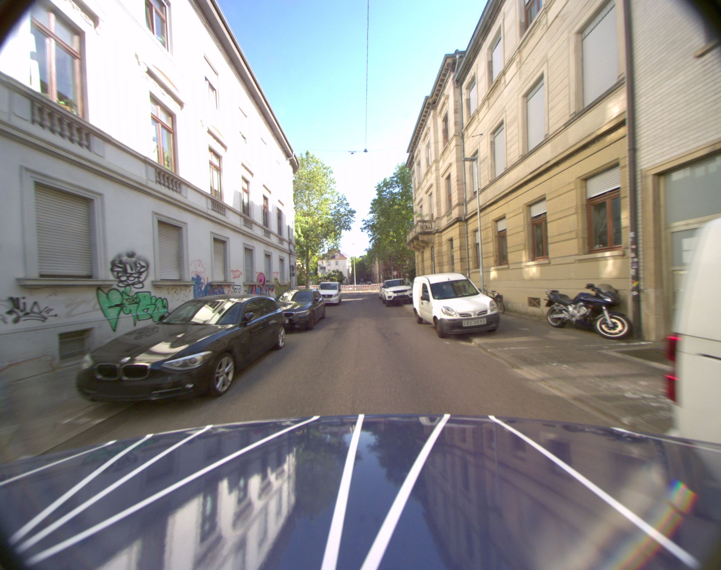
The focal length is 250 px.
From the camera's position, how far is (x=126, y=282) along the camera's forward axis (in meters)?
6.48

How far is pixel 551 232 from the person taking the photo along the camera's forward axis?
306 inches

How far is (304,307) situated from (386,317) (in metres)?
4.62

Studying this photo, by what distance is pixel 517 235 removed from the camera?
31.2 ft

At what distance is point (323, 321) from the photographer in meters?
11.9

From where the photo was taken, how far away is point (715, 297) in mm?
1250

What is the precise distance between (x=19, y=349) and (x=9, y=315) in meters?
0.61

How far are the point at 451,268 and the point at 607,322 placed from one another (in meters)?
10.9

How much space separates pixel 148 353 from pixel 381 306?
15.7m

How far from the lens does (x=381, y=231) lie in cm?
3374

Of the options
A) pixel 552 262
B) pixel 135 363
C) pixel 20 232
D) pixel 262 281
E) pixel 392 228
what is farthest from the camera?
pixel 392 228

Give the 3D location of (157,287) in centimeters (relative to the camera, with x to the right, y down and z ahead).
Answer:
(-587, -2, 728)

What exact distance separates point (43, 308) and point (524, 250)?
42.0 ft

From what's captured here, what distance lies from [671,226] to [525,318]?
4771mm

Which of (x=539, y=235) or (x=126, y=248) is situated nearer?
(x=126, y=248)

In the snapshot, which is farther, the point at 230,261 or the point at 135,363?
the point at 230,261

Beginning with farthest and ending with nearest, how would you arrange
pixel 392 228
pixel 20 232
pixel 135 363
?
pixel 392 228 → pixel 20 232 → pixel 135 363

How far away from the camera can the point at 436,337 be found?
25.4ft

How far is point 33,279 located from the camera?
15.4 feet

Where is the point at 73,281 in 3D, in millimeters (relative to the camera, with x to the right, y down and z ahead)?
(-6203, -137, 5449)

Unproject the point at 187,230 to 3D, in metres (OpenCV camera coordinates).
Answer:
(-6.07, -2.01, 8.82)

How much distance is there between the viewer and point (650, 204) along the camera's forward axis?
4.90 m
